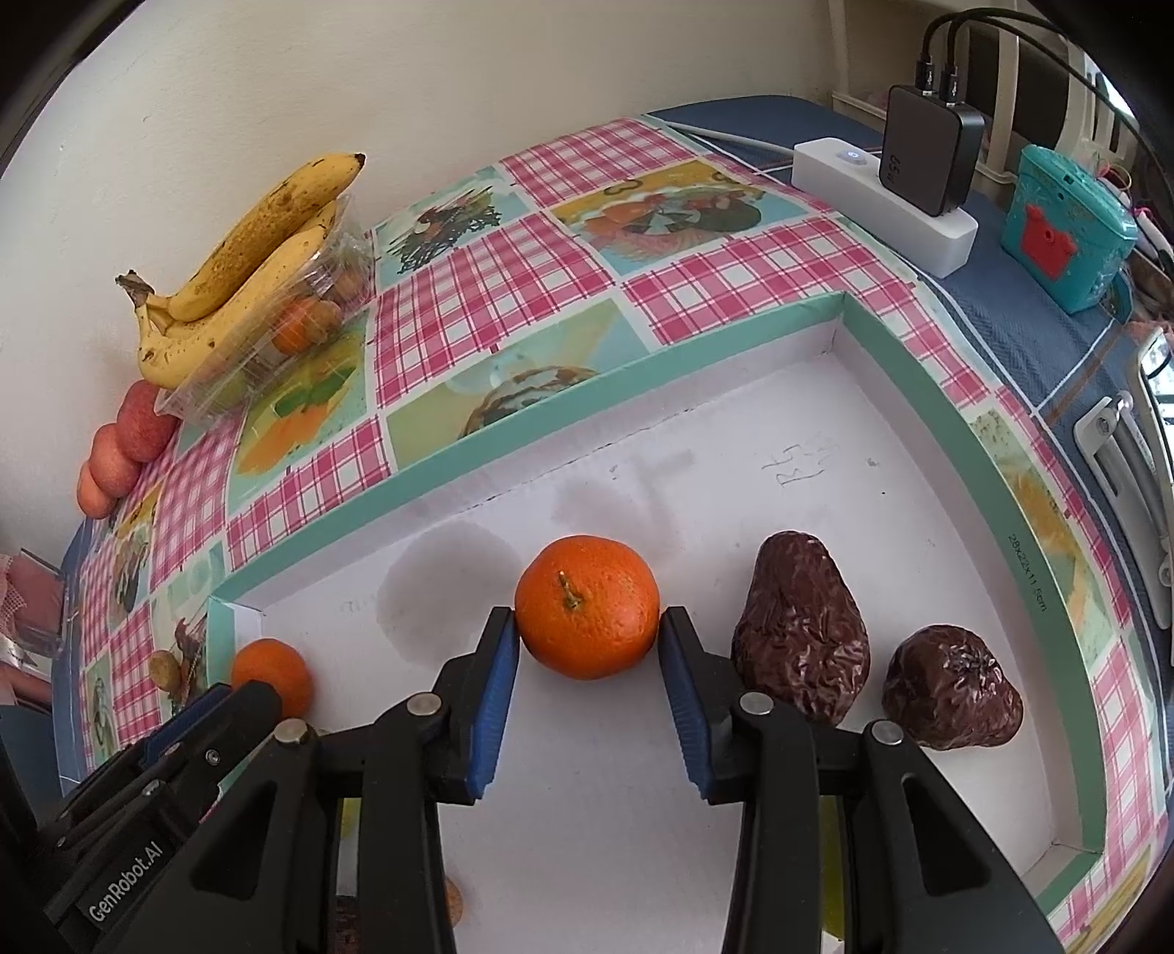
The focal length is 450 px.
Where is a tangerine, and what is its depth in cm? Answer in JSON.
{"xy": [588, 597], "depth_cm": 10.6}
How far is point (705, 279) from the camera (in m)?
0.174
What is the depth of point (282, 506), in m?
0.189
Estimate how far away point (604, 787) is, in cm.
11.3
